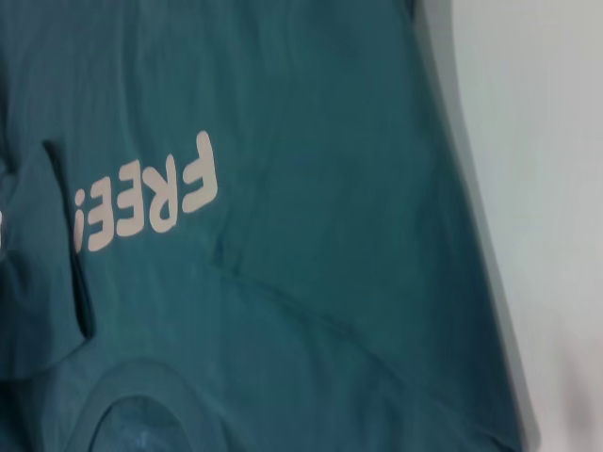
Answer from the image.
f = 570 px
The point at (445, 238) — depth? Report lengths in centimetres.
23.9 cm

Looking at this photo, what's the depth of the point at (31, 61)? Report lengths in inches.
21.6 in

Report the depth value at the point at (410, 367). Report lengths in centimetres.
24.4 cm

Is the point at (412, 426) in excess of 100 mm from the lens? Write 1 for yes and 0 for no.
1

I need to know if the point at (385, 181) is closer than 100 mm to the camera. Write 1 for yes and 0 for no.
0

